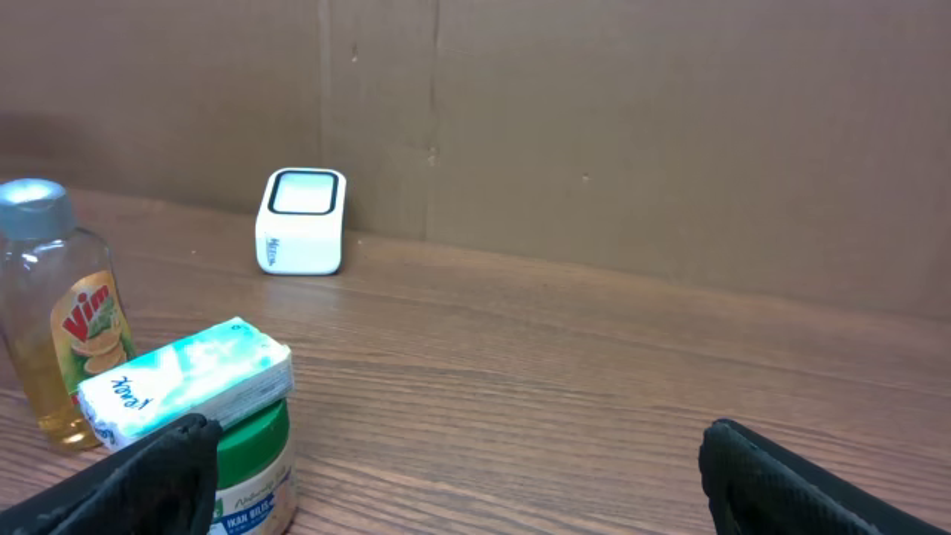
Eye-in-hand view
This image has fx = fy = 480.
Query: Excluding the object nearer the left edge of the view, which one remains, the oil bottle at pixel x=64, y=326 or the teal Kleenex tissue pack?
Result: the teal Kleenex tissue pack
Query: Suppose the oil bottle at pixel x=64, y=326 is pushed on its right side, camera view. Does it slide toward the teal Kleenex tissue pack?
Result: no
